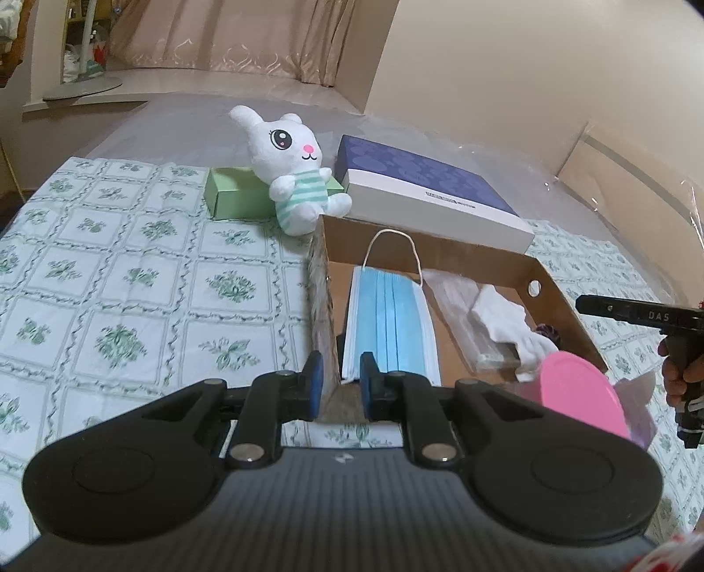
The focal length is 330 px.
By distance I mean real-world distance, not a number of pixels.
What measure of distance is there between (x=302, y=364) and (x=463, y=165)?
2.895ft

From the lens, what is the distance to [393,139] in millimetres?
933

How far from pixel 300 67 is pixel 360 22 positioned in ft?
1.54

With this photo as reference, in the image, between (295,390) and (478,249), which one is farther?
(478,249)

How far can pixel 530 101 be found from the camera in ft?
4.05

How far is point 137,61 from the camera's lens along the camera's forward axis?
130.0 cm

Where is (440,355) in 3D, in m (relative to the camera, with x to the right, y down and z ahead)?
(0.101, 0.080, 0.326)

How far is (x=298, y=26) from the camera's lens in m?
1.43

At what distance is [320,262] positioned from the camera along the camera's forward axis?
0.998ft

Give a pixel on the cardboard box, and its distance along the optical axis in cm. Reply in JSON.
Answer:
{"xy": [567, 308], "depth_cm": 36.8}

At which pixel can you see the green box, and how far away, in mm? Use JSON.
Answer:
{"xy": [228, 198], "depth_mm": 398}

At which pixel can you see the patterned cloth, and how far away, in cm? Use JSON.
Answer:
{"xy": [131, 281], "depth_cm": 28.6}

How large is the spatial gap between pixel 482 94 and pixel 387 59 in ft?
1.55

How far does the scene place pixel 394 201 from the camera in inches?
18.95

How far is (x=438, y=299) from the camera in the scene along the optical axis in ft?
1.25

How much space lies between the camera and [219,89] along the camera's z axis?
3.642 feet

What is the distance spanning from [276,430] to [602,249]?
1174mm

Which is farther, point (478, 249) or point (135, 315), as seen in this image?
point (478, 249)

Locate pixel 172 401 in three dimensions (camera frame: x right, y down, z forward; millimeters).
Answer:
(-47, 34, 76)

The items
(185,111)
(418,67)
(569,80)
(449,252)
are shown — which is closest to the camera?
(449,252)
